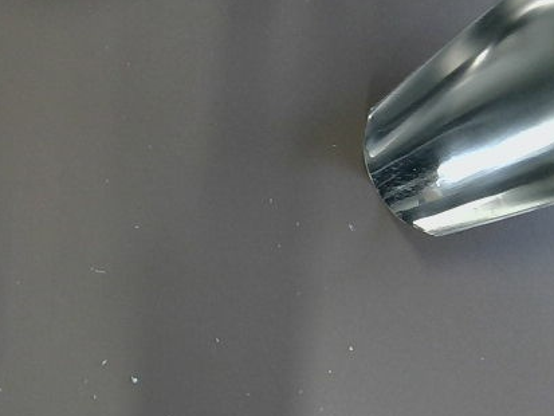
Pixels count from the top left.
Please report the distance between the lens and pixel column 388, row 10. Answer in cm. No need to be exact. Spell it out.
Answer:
Thirty-two centimetres
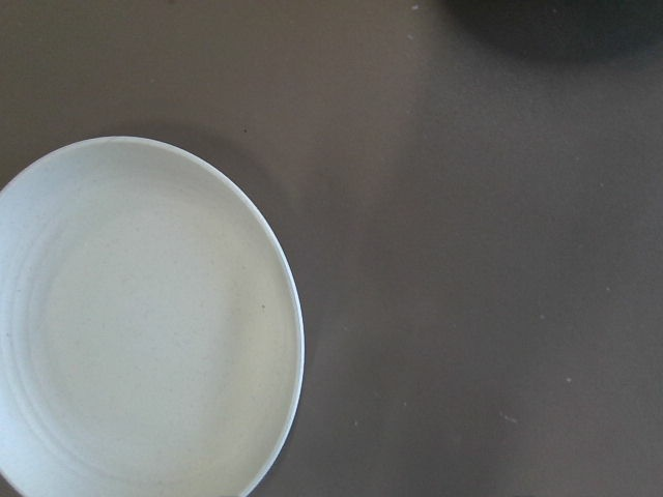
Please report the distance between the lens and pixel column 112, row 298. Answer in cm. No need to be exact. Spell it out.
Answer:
Twenty-seven centimetres
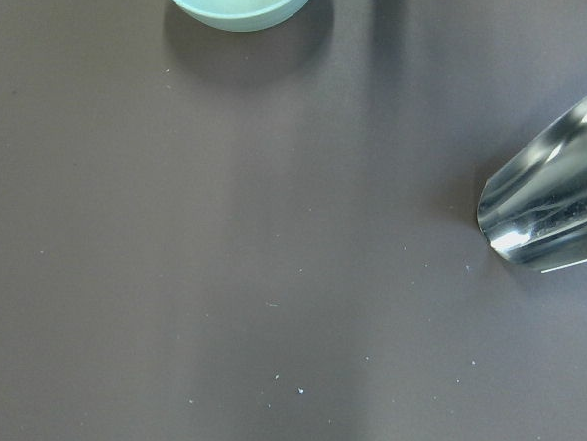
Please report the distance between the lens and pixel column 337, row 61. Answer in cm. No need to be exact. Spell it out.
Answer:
Thirty-five centimetres
